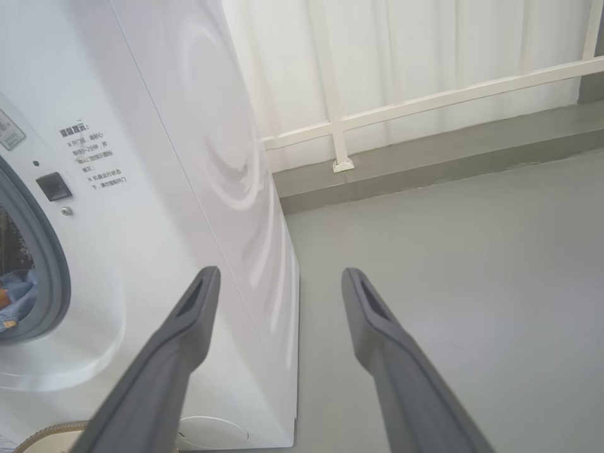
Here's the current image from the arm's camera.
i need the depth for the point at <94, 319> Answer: Roughly 322 mm from the viewpoint.
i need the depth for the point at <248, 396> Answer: Roughly 361 mm from the viewpoint.
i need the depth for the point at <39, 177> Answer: Roughly 238 mm from the viewpoint.
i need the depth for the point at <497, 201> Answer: Roughly 902 mm from the viewpoint.
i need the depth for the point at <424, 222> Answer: Roughly 898 mm from the viewpoint.
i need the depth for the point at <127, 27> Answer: Roughly 223 mm from the viewpoint.
